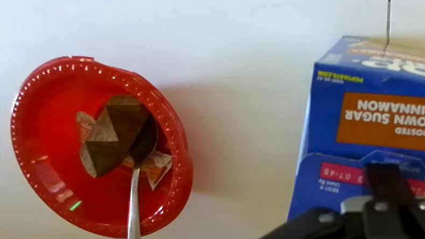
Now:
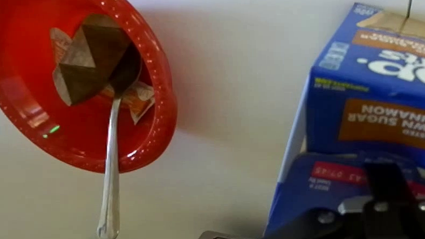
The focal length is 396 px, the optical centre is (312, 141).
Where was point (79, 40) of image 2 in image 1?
[103, 118]
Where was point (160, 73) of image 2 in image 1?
[177, 139]
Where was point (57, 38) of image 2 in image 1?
[83, 120]
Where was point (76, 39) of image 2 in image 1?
[101, 118]
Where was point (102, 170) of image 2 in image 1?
[124, 235]
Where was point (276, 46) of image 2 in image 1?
[276, 106]
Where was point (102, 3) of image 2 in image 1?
[126, 85]
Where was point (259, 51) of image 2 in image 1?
[262, 112]
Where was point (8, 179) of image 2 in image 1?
out of view
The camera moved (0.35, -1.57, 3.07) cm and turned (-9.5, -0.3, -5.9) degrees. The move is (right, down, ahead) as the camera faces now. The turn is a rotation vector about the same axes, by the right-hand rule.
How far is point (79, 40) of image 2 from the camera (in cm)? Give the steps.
Match in image 1: (103, 118)
Lens distortion: small
Without the rotation = (103, 118) rotated by (9.5, 0.3, 5.9) degrees = (107, 29)
Shift in x = 107 - 79 = 28 px
Pixels from centre = 107 - 312 = -205 px
Depth = (focal length * move right - pixels from centre * move ahead) / shift = (396 * 0.35 - (-205) * 3.07) / 28 = (138.6 - (-629.35)) / 28 = 767.95 / 28 = 27.4 cm
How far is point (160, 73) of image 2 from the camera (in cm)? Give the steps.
Match in image 1: (177, 139)
Lens distortion: small
Without the rotation = (177, 139) rotated by (9.5, 0.3, 5.9) degrees = (181, 59)
Shift in x = 181 - 160 = 21 px
Pixels from centre = 181 - 312 = -131 px
Depth = (focal length * move right - pixels from centre * move ahead) / shift = (396 * 0.35 - (-131) * 3.07) / 21 = (138.6 - (-402.17)) / 21 = 540.77 / 21 = 25.8 cm
